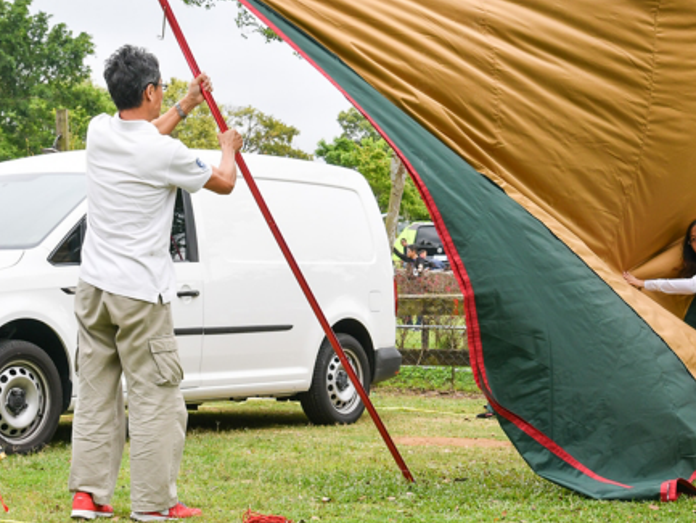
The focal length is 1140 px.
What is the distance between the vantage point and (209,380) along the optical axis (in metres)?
8.43

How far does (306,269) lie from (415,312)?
14.7 feet

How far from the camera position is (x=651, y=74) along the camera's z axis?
6762mm

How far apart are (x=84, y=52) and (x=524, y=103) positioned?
1687 inches

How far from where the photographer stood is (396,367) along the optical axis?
1016 cm

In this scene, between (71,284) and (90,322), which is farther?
(71,284)

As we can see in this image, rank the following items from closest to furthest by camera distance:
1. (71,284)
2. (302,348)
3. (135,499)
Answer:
(135,499) < (71,284) < (302,348)

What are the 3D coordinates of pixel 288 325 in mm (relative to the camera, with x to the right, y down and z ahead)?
(-476, 513, 9080)

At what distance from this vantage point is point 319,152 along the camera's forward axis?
5401cm

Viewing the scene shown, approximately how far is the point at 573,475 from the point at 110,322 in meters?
2.53

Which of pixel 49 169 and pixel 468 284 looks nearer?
pixel 468 284

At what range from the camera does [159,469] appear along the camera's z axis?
5186mm

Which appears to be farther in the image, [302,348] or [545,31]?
[302,348]

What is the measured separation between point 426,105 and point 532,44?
792mm

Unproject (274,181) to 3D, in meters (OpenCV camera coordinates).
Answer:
(-0.61, -0.66, 9.30)

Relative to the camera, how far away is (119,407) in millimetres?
5407

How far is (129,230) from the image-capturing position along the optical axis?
5.21 metres

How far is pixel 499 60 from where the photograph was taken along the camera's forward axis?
246 inches

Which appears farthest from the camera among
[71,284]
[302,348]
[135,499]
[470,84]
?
[302,348]

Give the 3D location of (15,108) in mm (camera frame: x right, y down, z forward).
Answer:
(-13464, -6177, 45418)

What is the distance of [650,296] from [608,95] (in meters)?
1.26

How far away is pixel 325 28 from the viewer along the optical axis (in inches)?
230

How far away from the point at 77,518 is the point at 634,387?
114 inches
